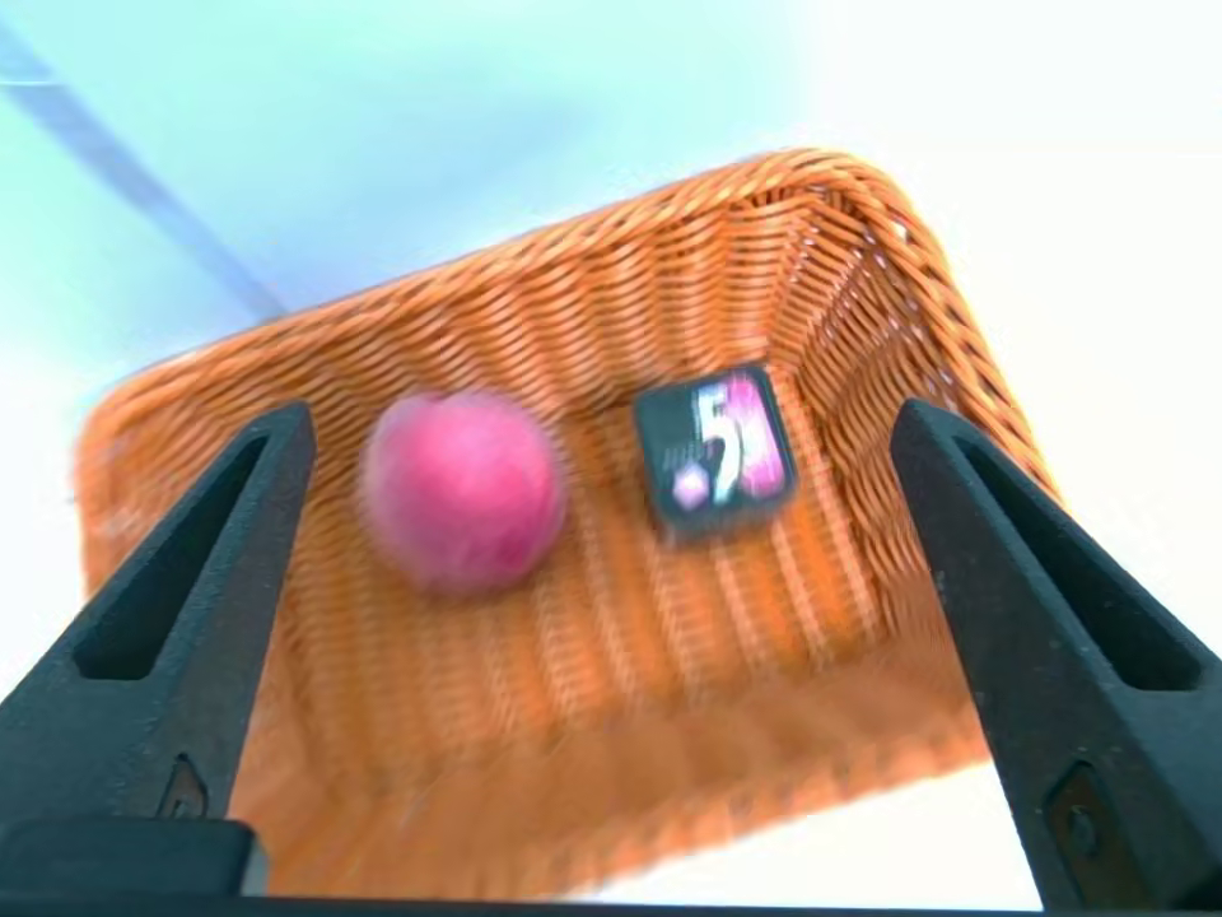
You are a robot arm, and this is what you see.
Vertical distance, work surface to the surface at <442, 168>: 13 cm
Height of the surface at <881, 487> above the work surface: 3 cm
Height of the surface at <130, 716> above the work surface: 27 cm
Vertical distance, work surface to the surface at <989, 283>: 0 cm
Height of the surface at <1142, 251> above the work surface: 0 cm
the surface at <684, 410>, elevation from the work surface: 10 cm
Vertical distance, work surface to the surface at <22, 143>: 19 cm
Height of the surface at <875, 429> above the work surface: 4 cm
